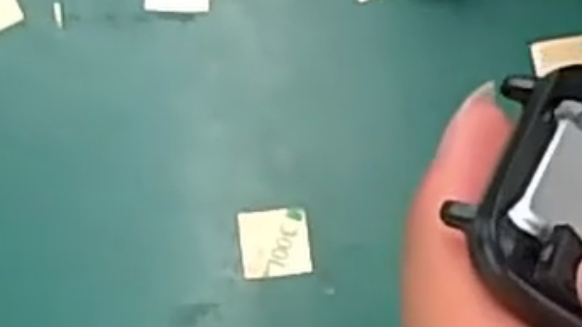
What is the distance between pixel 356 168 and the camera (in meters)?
0.273

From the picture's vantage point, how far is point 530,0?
284 millimetres

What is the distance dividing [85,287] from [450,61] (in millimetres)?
100

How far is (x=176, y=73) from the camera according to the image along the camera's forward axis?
0.920ft

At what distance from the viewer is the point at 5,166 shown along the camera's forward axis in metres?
0.277

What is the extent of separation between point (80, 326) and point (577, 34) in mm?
134

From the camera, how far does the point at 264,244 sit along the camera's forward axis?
0.268 m

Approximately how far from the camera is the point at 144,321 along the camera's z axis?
0.265 meters

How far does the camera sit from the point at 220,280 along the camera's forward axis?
0.267m

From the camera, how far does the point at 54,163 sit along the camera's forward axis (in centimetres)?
27.7

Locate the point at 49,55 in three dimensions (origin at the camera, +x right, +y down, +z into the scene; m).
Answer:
(-0.057, -0.025, 0.283)

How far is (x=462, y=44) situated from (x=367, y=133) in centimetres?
3.1

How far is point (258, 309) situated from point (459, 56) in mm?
76

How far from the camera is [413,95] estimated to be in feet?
0.909

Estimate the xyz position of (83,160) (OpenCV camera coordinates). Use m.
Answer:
(-0.048, -0.001, 0.277)

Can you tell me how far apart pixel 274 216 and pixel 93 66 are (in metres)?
0.056

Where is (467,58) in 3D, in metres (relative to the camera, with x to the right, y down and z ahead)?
(0.042, -0.025, 0.280)
